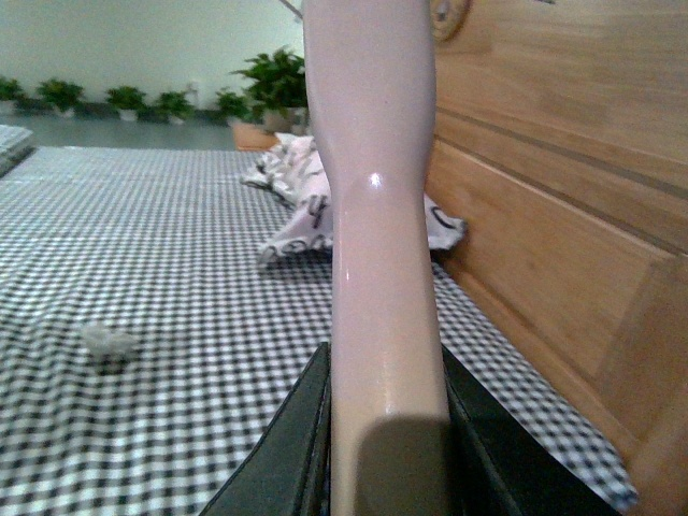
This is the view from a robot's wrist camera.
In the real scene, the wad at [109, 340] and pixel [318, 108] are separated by 577 mm, point to point.
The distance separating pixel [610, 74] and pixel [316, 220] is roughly 492 mm.
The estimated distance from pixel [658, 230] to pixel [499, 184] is 317 mm.
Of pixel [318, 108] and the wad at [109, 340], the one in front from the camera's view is pixel [318, 108].
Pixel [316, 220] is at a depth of 766 mm.
